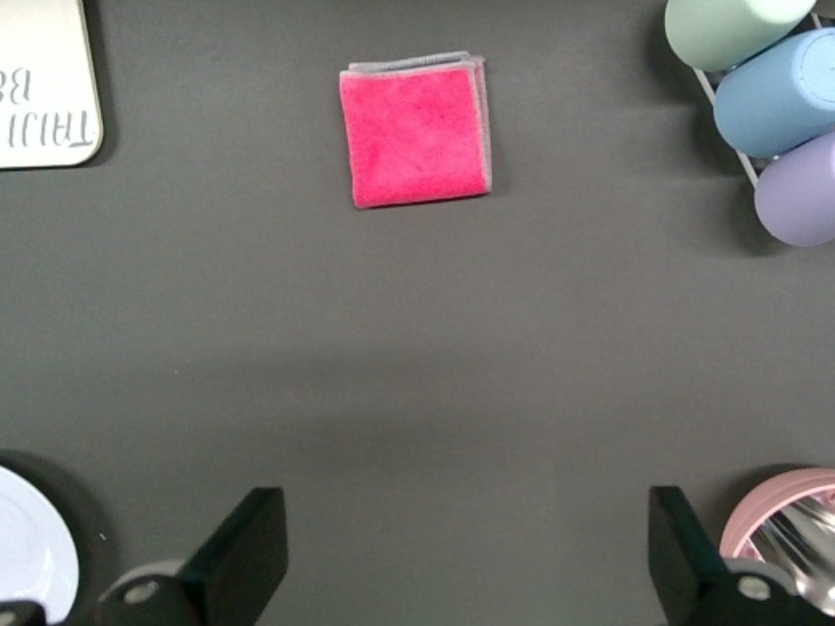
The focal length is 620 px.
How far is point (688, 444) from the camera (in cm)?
59.5
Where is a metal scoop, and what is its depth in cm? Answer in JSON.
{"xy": [821, 546], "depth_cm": 56.7}
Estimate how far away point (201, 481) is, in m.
0.617
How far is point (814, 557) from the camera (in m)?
0.571
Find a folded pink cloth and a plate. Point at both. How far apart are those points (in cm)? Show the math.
Folded pink cloth: pixel (415, 133), depth ~ 53.4 cm
Plate: pixel (20, 537), depth ~ 62.3 cm
Gap in the image plane ~ 56.5 cm
Depth gap = 62.3 - 53.4 = 8.9 cm
Distance = sqrt(gap in the image plane**2 + depth gap**2) = sqrt(56.5**2 + 8.9**2) = 57.2 cm
